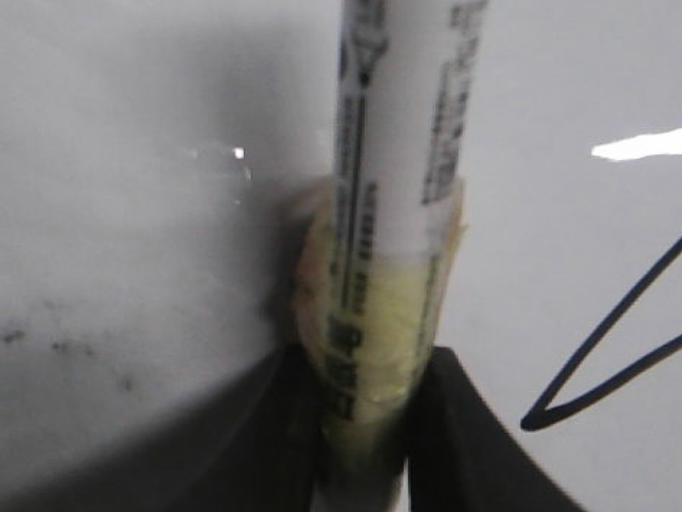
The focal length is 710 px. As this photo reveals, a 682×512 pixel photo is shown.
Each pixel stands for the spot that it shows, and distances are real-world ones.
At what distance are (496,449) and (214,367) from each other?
46 mm

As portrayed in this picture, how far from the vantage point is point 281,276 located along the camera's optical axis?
0.362ft

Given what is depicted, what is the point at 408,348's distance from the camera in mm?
91

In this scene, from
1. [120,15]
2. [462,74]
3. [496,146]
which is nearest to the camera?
[462,74]

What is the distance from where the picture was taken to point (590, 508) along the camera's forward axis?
14.6 cm

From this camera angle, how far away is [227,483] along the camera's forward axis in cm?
7.7

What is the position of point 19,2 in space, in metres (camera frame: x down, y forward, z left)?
(-0.032, 0.089, 0.040)

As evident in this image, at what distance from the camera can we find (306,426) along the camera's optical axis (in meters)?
0.090

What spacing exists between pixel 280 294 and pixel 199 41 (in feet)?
0.130

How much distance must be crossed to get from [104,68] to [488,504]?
71 millimetres

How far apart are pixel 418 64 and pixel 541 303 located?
73mm

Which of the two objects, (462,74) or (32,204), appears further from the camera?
(32,204)

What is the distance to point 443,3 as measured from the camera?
62 millimetres

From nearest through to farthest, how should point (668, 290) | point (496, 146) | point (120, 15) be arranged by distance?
point (120, 15) < point (496, 146) < point (668, 290)

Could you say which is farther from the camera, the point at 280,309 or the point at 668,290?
the point at 668,290

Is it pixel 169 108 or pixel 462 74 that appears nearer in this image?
pixel 462 74

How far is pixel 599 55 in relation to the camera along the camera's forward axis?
11.5cm

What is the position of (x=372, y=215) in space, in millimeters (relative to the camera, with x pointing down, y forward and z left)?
(-4, 77, -3)

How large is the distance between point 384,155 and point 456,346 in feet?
0.200

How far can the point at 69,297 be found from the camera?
0.339 ft

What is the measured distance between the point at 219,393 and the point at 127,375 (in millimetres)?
14

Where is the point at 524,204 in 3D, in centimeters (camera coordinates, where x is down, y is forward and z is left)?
(-0.9, 12.0, -3.1)

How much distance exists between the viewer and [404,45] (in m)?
0.064
